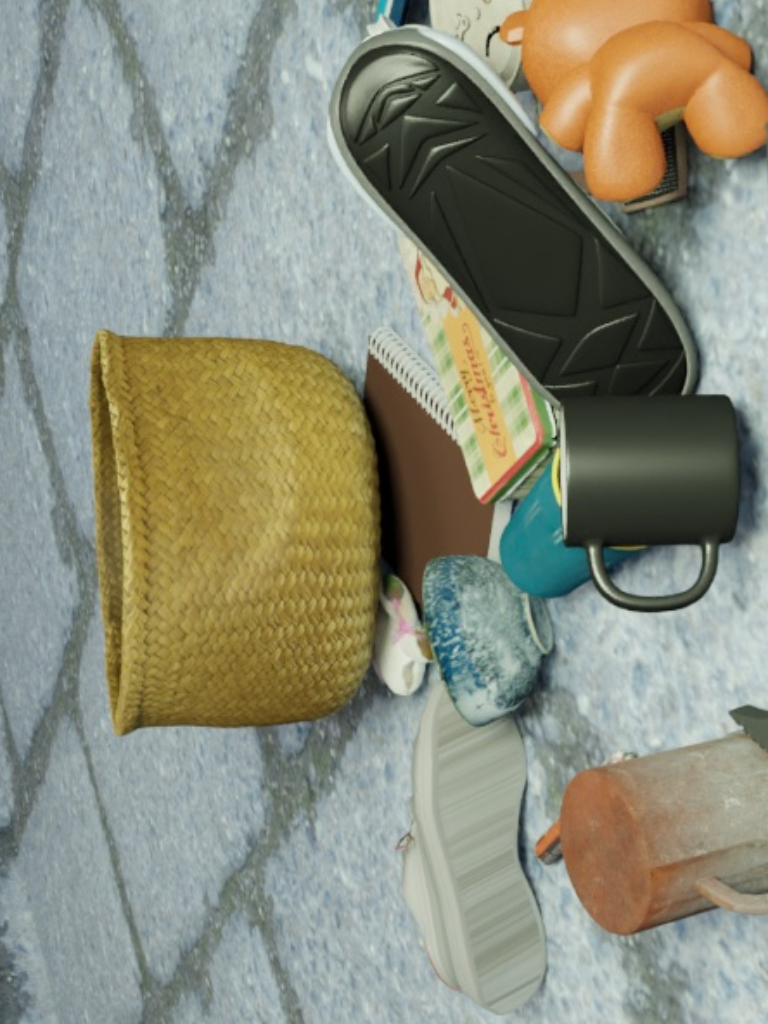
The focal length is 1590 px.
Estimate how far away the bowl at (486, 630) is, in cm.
102.6
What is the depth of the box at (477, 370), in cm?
99.9
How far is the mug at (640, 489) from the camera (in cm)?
82.0
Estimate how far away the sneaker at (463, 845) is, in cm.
109.8
